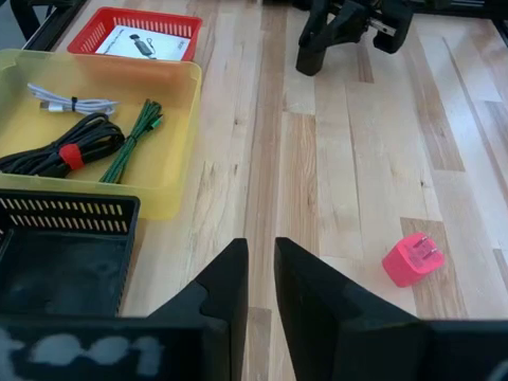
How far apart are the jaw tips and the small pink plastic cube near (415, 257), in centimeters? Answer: I estimate 24.3cm.
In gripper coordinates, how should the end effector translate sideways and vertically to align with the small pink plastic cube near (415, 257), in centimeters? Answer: The gripper should go 14.9cm right and 9.9cm down.
